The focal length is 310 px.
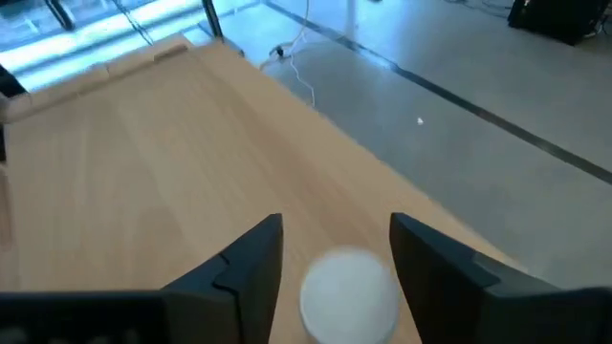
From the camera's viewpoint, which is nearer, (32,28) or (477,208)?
(477,208)

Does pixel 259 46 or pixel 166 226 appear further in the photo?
pixel 259 46

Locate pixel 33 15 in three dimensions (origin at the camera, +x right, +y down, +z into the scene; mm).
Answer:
(-2535, -1428, 2804)

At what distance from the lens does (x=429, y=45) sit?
214.5 centimetres

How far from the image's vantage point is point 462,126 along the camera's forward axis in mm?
1611

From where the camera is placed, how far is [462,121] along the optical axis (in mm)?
1632

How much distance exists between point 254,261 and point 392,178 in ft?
0.42

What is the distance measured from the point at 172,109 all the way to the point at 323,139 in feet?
0.40

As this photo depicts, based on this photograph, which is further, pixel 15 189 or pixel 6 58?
pixel 6 58

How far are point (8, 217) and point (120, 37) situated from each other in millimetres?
3154

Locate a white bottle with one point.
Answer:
(349,292)

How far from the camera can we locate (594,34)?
204.7cm

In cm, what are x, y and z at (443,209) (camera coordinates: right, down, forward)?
(7.1, 2.0, 16.6)

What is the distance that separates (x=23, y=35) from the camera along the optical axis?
2.74m

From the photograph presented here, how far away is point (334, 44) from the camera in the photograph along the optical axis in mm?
2282

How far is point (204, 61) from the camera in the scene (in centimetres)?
27.6

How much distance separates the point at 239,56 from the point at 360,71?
6.142 feet

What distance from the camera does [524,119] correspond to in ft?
5.25
